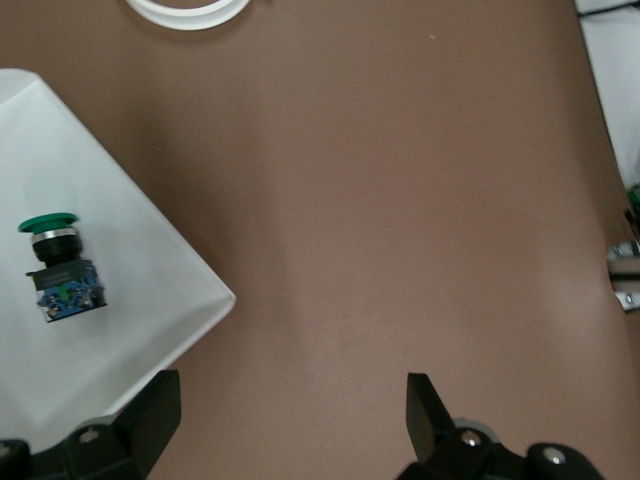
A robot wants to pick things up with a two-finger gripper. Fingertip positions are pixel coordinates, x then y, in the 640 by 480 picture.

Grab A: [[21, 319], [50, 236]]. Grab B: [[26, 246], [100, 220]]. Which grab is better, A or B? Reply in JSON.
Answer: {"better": "B", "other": "finger_hits_object"}

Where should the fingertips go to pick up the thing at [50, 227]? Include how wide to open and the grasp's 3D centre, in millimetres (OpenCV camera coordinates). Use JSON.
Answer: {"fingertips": [[22, 275], [128, 267]], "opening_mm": 85, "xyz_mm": [-204, 25, 318]}

